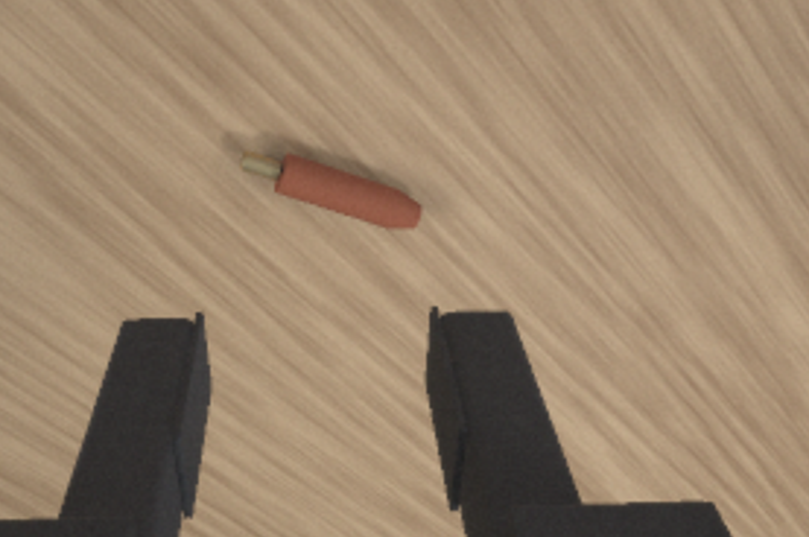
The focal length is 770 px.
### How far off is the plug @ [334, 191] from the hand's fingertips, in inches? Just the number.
3.2

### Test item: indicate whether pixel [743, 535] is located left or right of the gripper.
right

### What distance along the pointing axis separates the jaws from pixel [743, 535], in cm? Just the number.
9.6

